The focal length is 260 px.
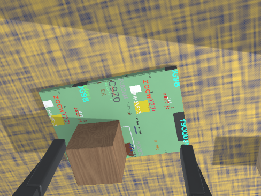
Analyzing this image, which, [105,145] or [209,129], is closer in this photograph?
[105,145]

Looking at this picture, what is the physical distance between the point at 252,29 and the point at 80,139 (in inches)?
9.33

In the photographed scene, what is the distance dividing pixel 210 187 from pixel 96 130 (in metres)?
0.206

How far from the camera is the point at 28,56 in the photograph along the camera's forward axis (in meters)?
0.333

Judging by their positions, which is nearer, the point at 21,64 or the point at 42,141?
the point at 21,64

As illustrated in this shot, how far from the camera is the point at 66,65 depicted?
0.333 meters

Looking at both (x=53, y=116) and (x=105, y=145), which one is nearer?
(x=105, y=145)

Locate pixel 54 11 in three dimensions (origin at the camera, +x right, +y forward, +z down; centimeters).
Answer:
(-8.6, 30.5, -9.8)

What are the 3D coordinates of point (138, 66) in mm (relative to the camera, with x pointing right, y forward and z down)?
(10, 323, -39)

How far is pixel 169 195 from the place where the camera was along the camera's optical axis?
0.417 metres

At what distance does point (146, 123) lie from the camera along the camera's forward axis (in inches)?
13.74

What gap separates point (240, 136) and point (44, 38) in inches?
11.22

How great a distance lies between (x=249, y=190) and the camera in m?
0.397

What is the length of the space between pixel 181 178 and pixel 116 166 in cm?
13.4

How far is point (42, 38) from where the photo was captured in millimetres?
321

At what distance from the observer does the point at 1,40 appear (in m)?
0.327

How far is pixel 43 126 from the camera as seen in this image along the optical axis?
1.245ft
